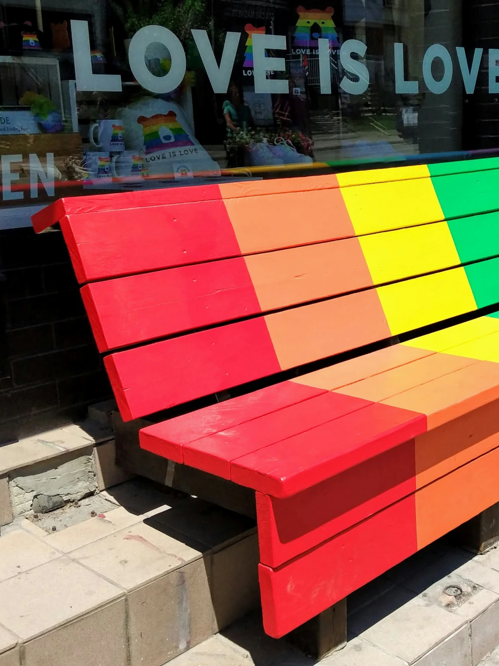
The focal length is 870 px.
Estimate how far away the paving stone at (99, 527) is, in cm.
270.1
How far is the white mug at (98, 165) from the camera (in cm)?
353.7
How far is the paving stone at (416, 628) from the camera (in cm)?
259.8
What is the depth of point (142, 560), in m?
2.518
